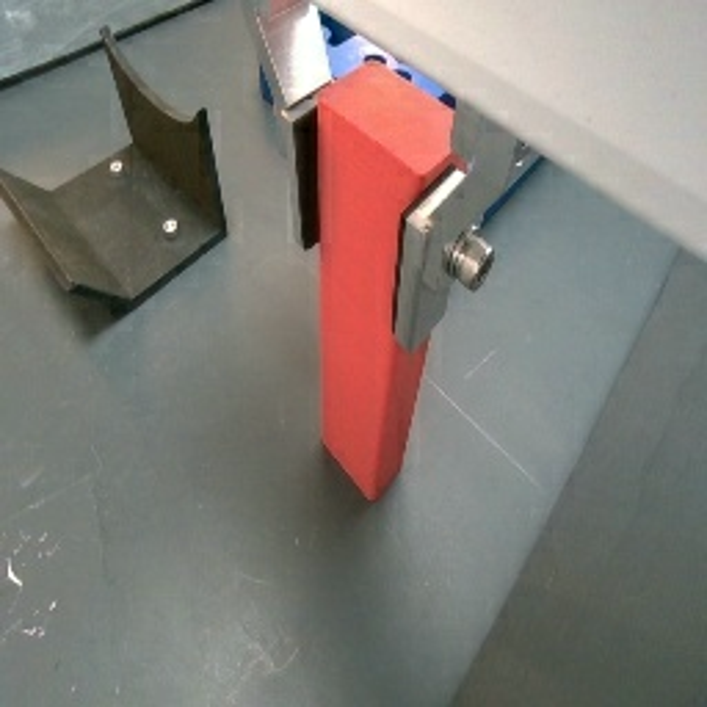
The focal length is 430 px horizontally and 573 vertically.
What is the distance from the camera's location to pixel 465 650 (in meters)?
0.194

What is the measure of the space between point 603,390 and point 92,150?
0.412 metres

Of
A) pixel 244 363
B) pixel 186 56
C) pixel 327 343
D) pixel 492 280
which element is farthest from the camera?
pixel 186 56

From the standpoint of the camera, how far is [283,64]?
0.124 metres

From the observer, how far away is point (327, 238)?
0.500 ft

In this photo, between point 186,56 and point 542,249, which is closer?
point 542,249

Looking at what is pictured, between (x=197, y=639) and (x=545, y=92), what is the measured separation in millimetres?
205

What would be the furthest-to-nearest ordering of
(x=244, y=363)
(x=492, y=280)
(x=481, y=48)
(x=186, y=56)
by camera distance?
(x=186, y=56), (x=492, y=280), (x=244, y=363), (x=481, y=48)

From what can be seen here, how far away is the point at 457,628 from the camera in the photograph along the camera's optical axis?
19.8 cm

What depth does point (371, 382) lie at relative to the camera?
0.174 meters

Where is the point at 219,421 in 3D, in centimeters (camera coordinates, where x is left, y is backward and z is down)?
(7.2, -24.5, 2.9)

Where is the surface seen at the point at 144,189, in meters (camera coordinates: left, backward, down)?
(0.154, -0.328, -0.094)

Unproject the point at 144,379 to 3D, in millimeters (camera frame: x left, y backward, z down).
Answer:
(120, -256, 12)

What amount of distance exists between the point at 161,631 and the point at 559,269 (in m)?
0.300

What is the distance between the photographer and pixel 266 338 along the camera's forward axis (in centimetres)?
27.3

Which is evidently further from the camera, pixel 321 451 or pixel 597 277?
pixel 597 277

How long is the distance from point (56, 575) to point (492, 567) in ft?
0.691

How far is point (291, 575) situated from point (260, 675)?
0.034 m

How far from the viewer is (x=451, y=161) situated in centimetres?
11.6

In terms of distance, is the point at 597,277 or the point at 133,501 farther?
the point at 597,277

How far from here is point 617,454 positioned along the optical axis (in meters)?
0.218

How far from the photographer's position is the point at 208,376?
259mm

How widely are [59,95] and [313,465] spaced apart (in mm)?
378
